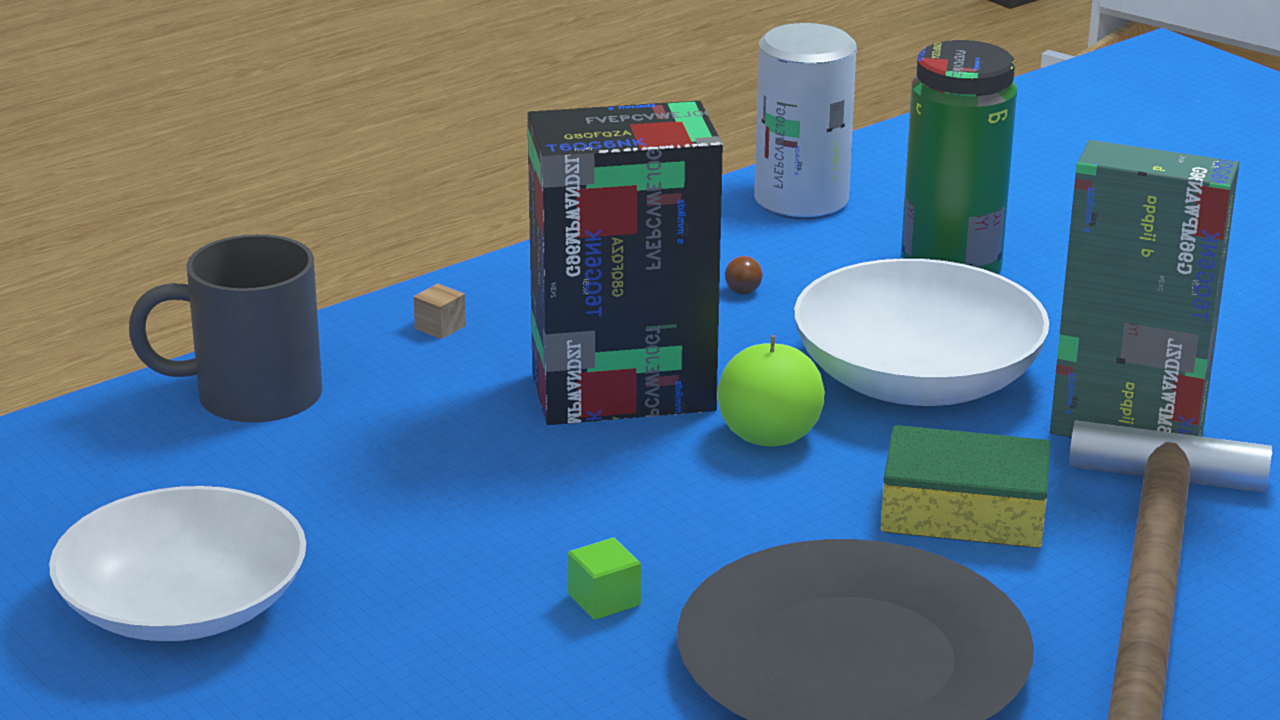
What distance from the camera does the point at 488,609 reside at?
1272mm

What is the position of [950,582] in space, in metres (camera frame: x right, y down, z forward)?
(0.162, 0.116, 1.274)

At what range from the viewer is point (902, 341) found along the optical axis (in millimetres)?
1523

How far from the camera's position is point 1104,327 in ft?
4.553

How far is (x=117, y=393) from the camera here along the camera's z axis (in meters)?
1.469

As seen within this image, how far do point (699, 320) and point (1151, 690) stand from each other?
14.69 inches

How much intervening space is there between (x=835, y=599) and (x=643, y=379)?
22.0 centimetres

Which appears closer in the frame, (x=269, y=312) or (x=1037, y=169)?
(x=269, y=312)

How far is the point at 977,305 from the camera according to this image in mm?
1528

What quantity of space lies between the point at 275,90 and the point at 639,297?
217.7 centimetres

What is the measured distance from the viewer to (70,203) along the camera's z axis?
10.358 feet

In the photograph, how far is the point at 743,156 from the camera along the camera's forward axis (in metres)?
3.297

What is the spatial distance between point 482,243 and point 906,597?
183.9 centimetres

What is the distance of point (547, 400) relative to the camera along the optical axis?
4.690 ft

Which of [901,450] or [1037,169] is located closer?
[901,450]

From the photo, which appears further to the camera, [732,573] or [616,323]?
[616,323]

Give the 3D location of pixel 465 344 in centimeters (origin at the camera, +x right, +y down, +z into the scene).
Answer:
(-10.9, -1.0, 152.6)
